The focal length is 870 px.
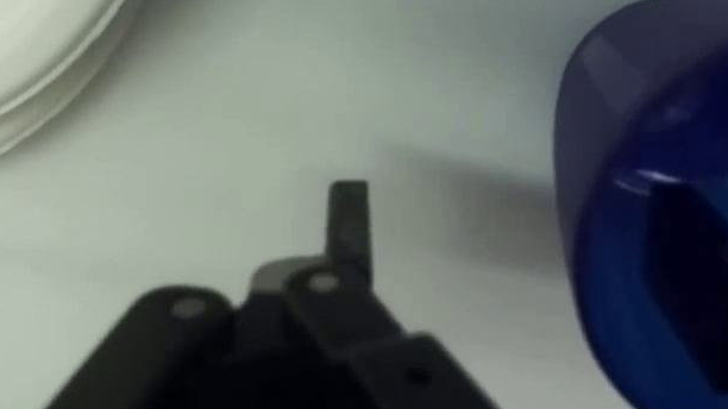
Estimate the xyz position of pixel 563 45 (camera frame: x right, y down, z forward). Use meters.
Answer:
(0.045, -0.036, 0.198)

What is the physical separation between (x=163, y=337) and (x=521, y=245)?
0.13 m

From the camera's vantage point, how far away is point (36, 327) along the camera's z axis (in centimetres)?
23.1

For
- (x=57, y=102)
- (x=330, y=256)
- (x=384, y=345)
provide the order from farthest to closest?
(x=57, y=102), (x=330, y=256), (x=384, y=345)

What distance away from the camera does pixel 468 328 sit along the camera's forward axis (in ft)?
0.75

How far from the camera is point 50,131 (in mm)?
206

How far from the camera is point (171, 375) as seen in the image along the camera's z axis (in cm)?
10.5

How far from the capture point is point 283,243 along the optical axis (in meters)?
0.22

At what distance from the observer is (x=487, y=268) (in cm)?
22.2

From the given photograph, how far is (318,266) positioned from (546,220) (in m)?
0.10

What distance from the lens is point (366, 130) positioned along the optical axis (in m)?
0.21

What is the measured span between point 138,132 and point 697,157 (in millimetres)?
133

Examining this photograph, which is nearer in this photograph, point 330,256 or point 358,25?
point 330,256

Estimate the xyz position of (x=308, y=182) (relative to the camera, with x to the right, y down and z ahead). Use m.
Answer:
(-0.014, -0.006, 0.212)

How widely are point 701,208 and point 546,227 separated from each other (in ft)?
0.23

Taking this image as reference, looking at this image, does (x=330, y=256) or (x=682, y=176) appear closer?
(x=330, y=256)

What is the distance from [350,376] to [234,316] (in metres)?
0.03

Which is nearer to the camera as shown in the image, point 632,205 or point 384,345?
point 384,345

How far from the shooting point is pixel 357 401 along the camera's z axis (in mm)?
98

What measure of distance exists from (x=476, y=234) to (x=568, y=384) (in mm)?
51

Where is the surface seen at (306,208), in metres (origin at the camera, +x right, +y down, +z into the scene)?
(-0.014, 0.001, 0.216)

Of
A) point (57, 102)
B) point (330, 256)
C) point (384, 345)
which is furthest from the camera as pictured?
point (57, 102)

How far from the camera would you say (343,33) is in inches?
7.74
